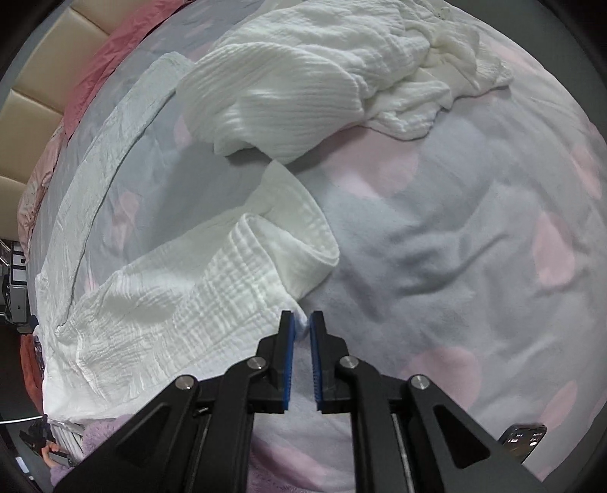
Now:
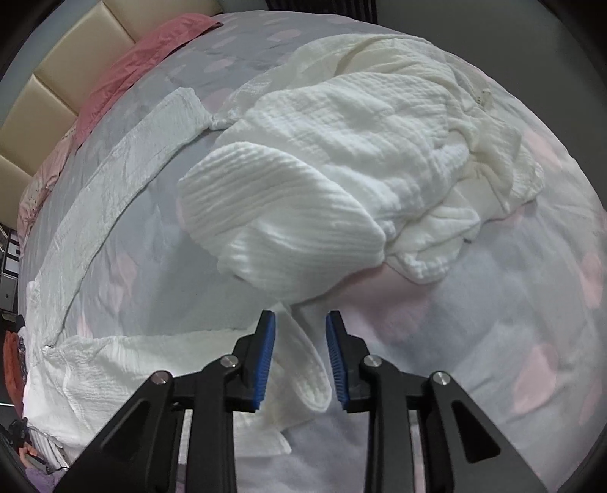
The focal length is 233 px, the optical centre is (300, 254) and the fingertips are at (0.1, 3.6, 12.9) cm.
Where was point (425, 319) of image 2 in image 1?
[418, 170]
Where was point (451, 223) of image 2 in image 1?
[422, 89]
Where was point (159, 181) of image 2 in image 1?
[156, 123]
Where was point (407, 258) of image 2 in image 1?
[387, 116]
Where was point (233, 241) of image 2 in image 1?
[227, 111]
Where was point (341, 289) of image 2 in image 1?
[331, 153]
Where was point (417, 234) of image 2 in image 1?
[392, 99]
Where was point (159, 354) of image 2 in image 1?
[162, 266]
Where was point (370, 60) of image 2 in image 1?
out of view
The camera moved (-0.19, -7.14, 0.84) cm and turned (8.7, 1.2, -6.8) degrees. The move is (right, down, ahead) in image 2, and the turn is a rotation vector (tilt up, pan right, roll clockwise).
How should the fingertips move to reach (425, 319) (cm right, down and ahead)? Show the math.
Match in image 1: (418, 170)
Lens distortion: too large to triangulate
Depth by eye ≈ 14.0 cm
Right of the camera ≈ 8.7 cm
Down from the camera ≈ 4.6 cm
From the fingertips = (right, down, depth) − fingertips = (8.7, 4.6, 14.0) − (0.1, 3.6, 12.9) = (8.6, 1.0, 1.1) cm
Would closing now pinch that exact spot? no
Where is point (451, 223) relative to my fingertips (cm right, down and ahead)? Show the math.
Match in image 1: (422, 89)
Lens distortion: too large to triangulate
Depth by eye ≈ 13.4 cm
Right of the camera ≈ 10.3 cm
Down from the camera ≈ -2.1 cm
From the fingertips = (right, down, depth) − fingertips = (10.3, -2.1, 13.4) − (0.1, 3.6, 12.9) = (10.2, -5.7, 0.5) cm
Would closing now pinch that exact spot? no
